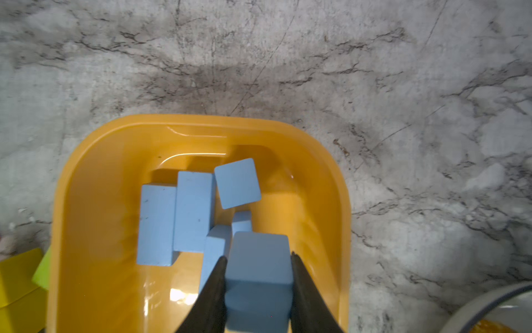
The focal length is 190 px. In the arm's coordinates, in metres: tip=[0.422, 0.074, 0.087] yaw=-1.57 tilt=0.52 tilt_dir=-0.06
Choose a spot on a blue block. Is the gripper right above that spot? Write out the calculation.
Blue block: pixel (258, 274)
Spot straight below the gripper: (260, 267)
Gap right in the image ≈ -0.001 m
Gap up in the image ≈ 0.007 m, ignoring height (the point only appears below the landing spot because of the viewpoint)
Image right, in the arm's axes = (cos(yaw), sin(yaw)) = (cos(-1.57), sin(-1.57)) = (0.001, -1.000)
Image up, in the arm's axes = (-sin(yaw), cos(yaw)) = (1.000, 0.001)
Move = gap right × image right + gap up × image up = -0.001 × (0.001, -1.000) + 0.007 × (1.000, 0.001) = (0.007, 0.001) m
Target = tip + move = (0.422, 0.074) + (0.007, 0.001) = (0.429, 0.075) m
Distance to move = √(0.007² + 0.001²) = 0.007 m
Lined up (within 0.02 m)? 0.007 < 0.02, so yes
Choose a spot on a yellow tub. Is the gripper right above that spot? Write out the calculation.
Yellow tub: pixel (201, 121)
Spot straight below the gripper: (260, 267)
Gap right in the image ≈ -0.033 m
Gap up in the image ≈ 0.072 m
Image right, in the arm's axes = (cos(yaw), sin(yaw)) = (cos(-1.57), sin(-1.57)) = (0.001, -1.000)
Image up, in the arm's axes = (-sin(yaw), cos(yaw)) = (1.000, 0.001)
Move = gap right × image right + gap up × image up = -0.033 × (0.001, -1.000) + 0.072 × (1.000, 0.001) = (0.072, 0.033) m
Target = tip + move = (0.422, 0.074) + (0.072, 0.033) = (0.494, 0.107) m
Distance to move = √(0.072² + 0.033²) = 0.079 m
Lined up (within 0.02 m)? 0.079 ≥ 0.02, so no
